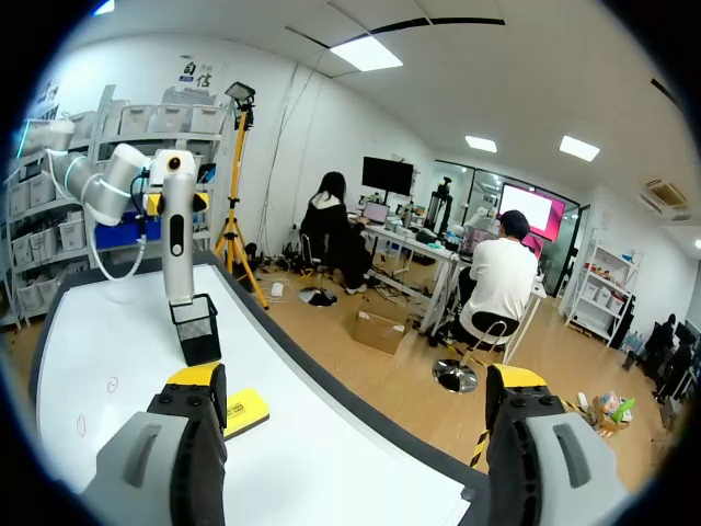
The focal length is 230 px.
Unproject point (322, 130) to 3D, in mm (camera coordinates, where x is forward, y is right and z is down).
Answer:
(2763, -463, -1888)

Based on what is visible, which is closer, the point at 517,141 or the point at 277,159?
the point at 277,159

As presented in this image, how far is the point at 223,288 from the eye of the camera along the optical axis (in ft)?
1.824

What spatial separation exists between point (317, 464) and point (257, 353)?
23.2 cm

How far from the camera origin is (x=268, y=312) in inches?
70.78

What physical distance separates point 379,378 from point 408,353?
0.391m

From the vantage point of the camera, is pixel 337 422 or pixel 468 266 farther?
pixel 468 266

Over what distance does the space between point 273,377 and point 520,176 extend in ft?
19.249

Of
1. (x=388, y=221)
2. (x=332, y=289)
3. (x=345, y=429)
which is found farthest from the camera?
(x=332, y=289)

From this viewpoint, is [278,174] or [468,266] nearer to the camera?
[468,266]

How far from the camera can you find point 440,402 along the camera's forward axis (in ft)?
3.979

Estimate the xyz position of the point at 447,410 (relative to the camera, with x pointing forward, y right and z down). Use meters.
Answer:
(1.148, 0.562, 0.876)

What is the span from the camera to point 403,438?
0.884 feet

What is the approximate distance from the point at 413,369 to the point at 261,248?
222.7 centimetres

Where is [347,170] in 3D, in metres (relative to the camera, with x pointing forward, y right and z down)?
(3.365, -0.131, -1.515)

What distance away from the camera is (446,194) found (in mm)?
3907

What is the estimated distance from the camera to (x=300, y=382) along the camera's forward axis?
0.341 metres

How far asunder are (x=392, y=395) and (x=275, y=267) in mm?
2010

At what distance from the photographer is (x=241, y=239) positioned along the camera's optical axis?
6.711 ft

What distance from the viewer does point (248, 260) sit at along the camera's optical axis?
228.8cm

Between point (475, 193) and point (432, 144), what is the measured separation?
1599 millimetres

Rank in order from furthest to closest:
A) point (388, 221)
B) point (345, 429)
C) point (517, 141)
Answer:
point (517, 141), point (388, 221), point (345, 429)

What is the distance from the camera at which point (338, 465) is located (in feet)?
0.705
